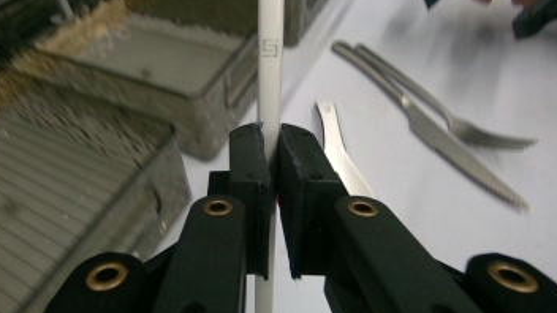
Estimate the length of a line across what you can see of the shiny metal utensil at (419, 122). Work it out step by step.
True span ≈ 22.2 cm
Edges: (332, 45), (514, 207)
Apparent span = √((514 - 332)² + (207 - 45)²) = 244 px
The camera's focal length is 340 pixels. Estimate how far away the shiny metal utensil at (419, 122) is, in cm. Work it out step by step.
Depth = focal length · true span / apparent span = 340 · 22.2 / 244 = 30.9 cm
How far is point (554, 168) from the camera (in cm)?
26.6
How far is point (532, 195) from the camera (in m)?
0.253
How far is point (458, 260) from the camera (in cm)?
22.7
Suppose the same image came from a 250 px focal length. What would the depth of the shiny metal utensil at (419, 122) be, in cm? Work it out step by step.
Depth = focal length · true span / apparent span = 250 · 22.2 / 244 = 22.7 cm
